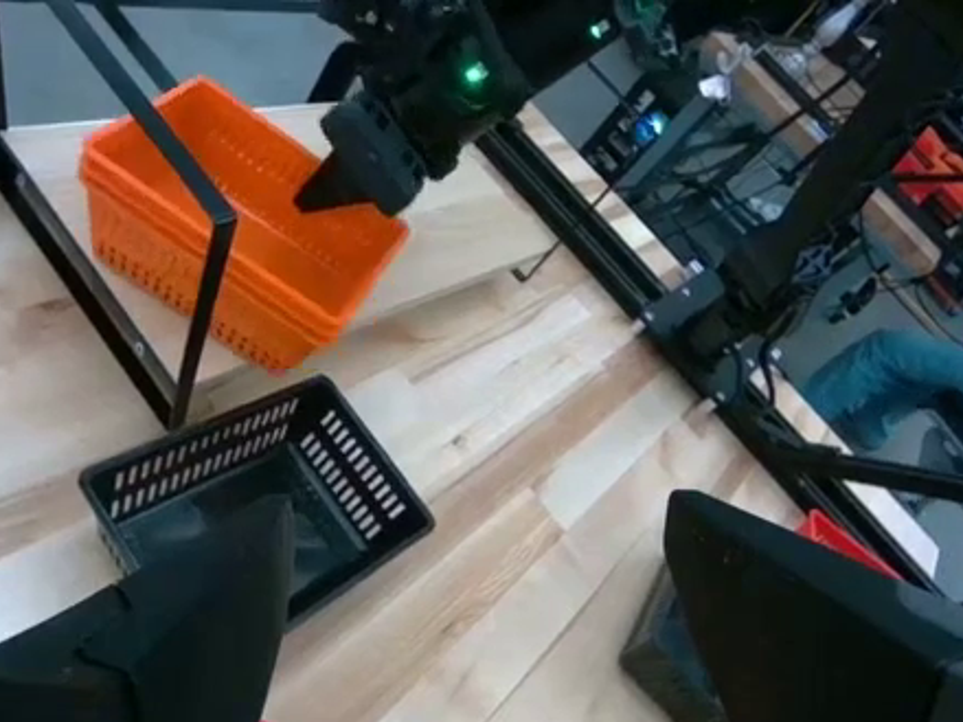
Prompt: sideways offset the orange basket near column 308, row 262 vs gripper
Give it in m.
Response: Left 0.079 meters

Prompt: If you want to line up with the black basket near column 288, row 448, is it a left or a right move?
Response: Left

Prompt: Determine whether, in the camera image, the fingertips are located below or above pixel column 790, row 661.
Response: Above

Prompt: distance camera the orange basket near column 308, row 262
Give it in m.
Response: Around 0.452 meters

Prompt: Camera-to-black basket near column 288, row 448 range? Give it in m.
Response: Around 0.442 meters

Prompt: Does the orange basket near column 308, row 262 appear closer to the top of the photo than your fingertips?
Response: Yes

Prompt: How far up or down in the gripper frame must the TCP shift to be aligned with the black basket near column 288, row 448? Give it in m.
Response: Down 0.123 meters

